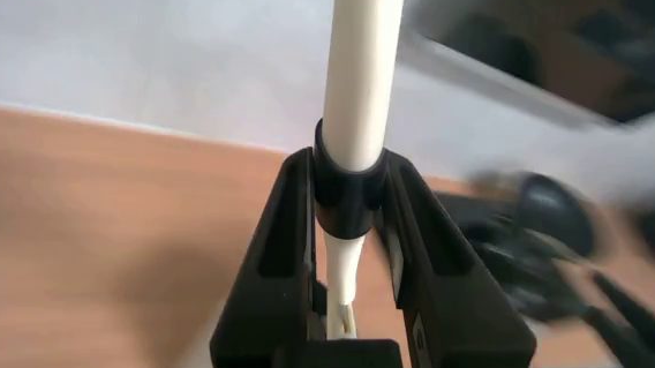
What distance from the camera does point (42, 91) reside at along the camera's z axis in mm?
633

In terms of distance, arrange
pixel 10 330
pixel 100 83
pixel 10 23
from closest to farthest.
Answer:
pixel 10 330, pixel 10 23, pixel 100 83

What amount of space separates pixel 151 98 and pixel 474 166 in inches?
38.24

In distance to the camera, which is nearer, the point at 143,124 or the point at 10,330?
the point at 10,330

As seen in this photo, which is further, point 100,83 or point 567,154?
point 567,154

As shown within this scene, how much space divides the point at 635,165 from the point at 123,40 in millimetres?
1387

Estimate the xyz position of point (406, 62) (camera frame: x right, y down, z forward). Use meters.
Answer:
(0.169, -0.261, 0.809)

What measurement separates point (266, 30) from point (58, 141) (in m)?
0.40

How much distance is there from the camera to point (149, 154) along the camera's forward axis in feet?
2.24

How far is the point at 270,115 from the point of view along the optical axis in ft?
2.74

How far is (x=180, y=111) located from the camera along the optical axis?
2.475ft

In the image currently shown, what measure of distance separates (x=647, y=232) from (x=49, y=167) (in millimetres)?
1808

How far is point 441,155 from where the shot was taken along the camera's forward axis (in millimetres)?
1143

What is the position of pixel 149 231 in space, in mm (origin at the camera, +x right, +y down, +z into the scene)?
(-278, 74, 577)

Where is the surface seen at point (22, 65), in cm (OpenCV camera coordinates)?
(-49.6, -19.3, 58.9)

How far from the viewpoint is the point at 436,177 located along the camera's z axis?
1217mm

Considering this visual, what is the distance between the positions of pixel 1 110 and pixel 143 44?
0.812 ft

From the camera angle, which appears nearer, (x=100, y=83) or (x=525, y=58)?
(x=525, y=58)

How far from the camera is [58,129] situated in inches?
24.24

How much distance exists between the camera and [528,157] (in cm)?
100.8

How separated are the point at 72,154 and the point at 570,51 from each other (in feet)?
2.56

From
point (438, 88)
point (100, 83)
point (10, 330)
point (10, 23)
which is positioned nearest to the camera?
point (10, 330)

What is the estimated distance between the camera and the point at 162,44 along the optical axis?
0.63 meters
